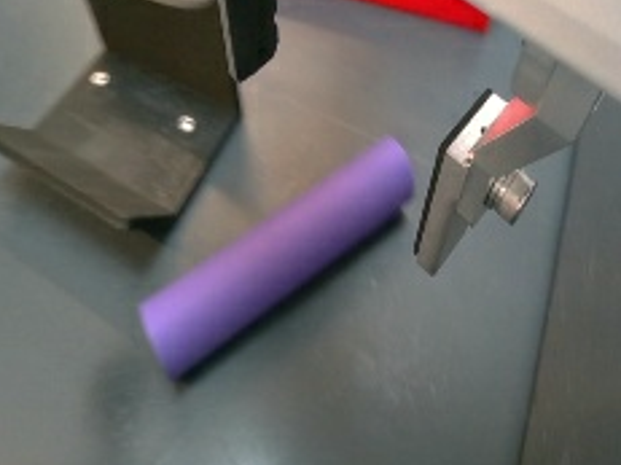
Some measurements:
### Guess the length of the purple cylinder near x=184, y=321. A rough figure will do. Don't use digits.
One hundred forty-nine millimetres.

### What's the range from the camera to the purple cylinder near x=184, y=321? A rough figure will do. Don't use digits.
One hundred ninety-four millimetres.

